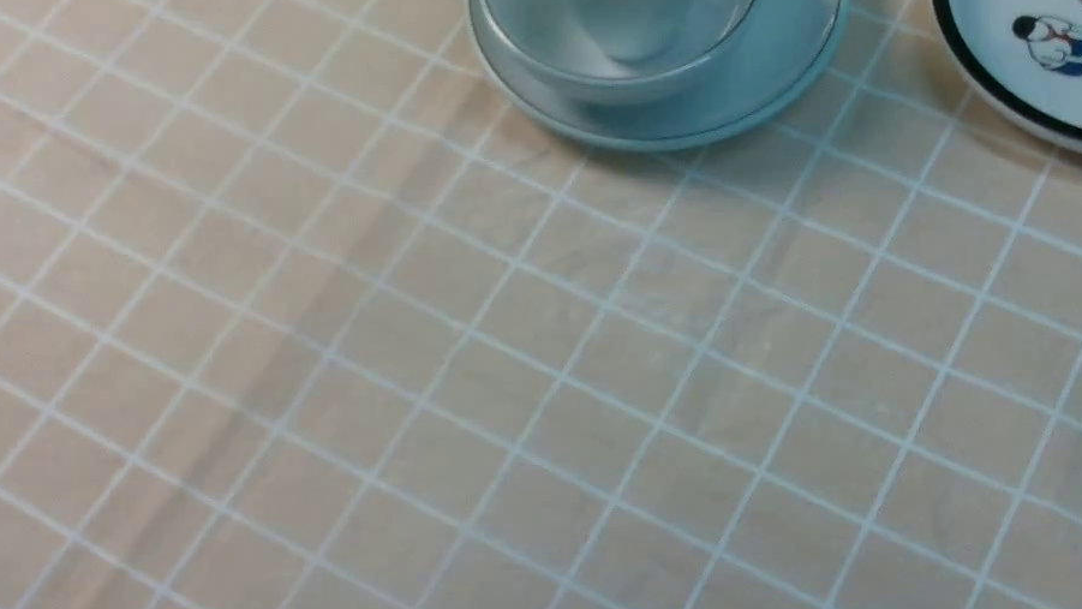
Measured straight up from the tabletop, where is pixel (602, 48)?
Around 1.3in.
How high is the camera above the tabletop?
Around 16.8in.
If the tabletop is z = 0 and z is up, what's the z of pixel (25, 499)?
Around 0.0in.
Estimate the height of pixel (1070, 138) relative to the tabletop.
Around 0.8in.
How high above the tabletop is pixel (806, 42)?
Around 0.7in.
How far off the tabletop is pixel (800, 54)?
Around 0.7in.
